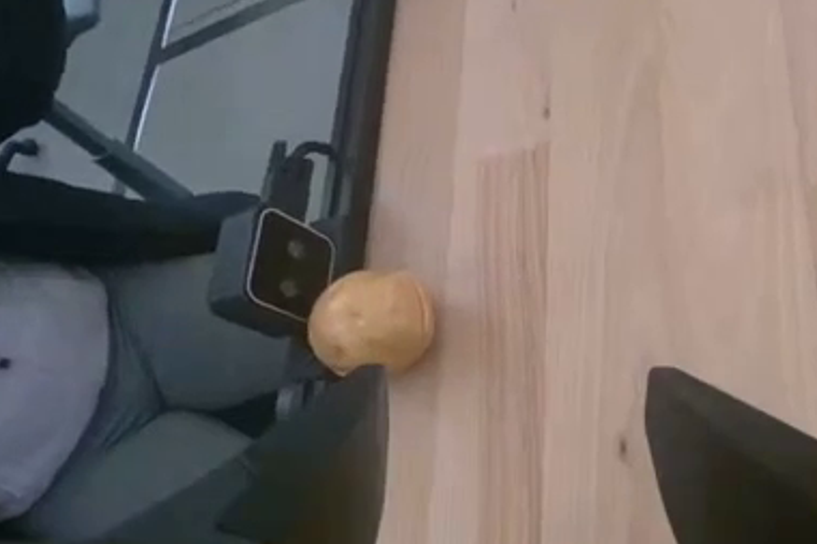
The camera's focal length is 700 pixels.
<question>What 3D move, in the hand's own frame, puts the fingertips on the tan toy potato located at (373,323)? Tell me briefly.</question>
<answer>Move 0.05 m left, 0.05 m down and 0.15 m forward.</answer>
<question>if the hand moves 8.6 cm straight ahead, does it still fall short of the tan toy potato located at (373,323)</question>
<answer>yep</answer>
